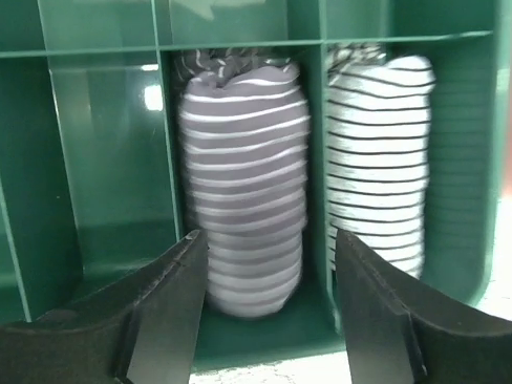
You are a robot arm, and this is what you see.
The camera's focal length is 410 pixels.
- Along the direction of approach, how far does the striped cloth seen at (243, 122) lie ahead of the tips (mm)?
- Roughly 36mm
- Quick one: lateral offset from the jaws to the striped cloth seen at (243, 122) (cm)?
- Left 1.0cm
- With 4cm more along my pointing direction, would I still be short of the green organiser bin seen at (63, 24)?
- Yes
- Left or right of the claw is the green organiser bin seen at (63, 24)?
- Left
